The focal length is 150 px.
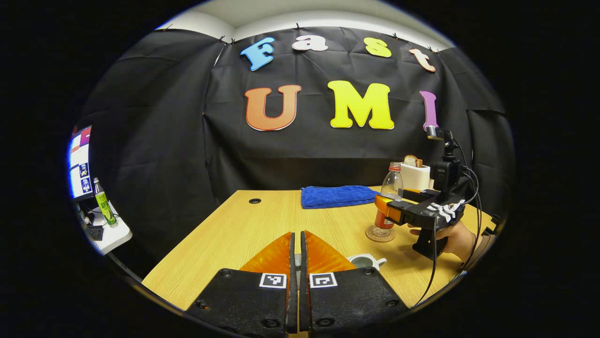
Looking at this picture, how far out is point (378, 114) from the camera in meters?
0.63

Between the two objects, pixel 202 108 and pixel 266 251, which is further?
pixel 202 108

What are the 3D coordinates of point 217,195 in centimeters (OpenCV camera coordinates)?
(-47.0, 14.9, 76.5)

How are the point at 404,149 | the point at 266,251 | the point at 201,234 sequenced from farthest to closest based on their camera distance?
the point at 404,149 > the point at 201,234 > the point at 266,251

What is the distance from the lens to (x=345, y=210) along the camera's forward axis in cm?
51.8

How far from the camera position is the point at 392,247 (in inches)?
10.97

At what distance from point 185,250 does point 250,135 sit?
0.64m

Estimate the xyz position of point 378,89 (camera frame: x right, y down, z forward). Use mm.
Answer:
(422, -500, 601)

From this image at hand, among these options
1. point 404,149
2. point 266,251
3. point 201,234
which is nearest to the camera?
point 266,251

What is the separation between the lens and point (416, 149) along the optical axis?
0.63 m

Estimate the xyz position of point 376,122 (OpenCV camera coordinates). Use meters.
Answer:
(0.385, -0.281, 0.643)

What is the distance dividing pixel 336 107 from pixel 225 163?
2.195ft

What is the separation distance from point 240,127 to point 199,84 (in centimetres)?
43.8

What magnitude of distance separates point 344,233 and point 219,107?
88.8 cm

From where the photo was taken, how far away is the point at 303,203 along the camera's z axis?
1.810 ft

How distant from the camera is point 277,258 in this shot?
3.64 inches

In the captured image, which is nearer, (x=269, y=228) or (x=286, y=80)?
(x=269, y=228)

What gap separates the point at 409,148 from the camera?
0.64 m

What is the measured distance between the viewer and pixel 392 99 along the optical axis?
1.961ft

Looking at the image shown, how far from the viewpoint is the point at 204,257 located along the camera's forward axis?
0.24m

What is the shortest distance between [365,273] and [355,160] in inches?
26.86

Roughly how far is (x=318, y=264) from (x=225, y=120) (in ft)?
2.72
